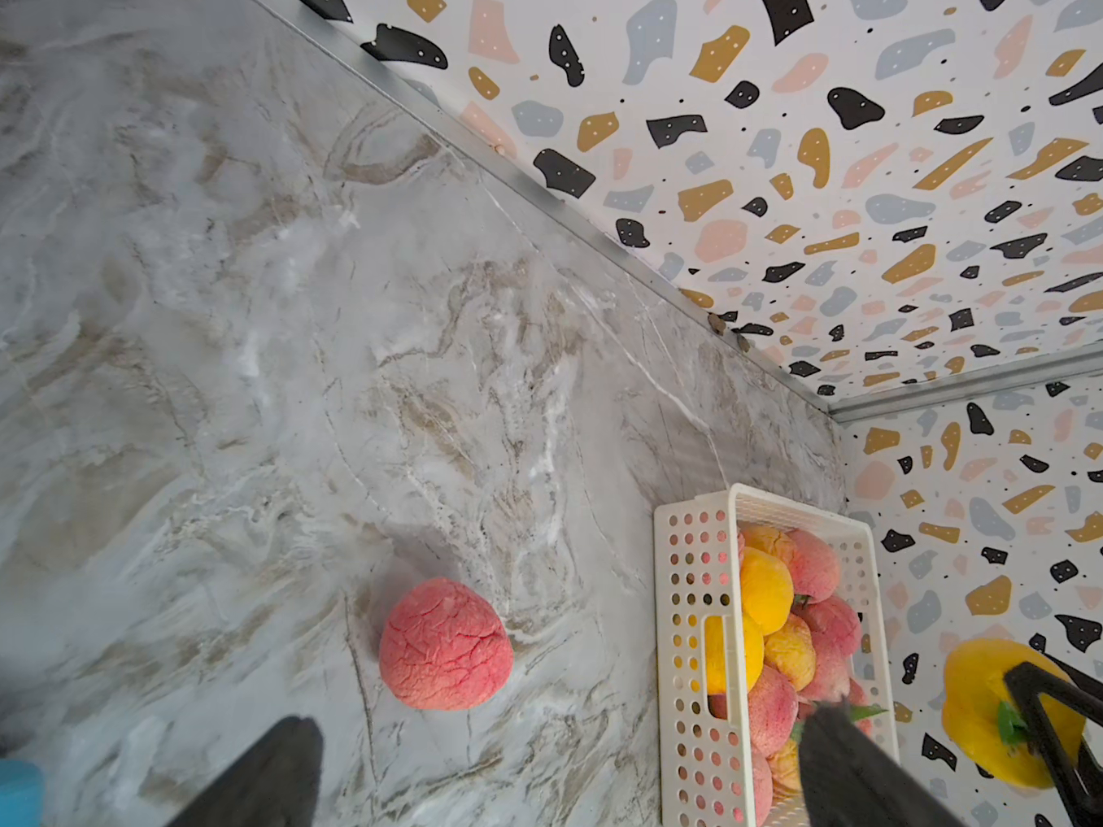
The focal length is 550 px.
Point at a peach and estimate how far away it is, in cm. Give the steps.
Pixel: (448, 655)
Edge pixels: (401, 599), (483, 701)
Span in pixels = √((483 − 401)² + (701 − 599)²) = 131 px
Physical span ≈ 6.1 cm
Distance from the camera = focal length × physical span / span in pixels = 550 × 6.1 / 131 = 25.6 cm
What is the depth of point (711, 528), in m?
0.41
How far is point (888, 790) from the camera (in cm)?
7.2
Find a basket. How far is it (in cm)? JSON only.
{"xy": [708, 801], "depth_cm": 37.6}
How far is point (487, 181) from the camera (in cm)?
39.9
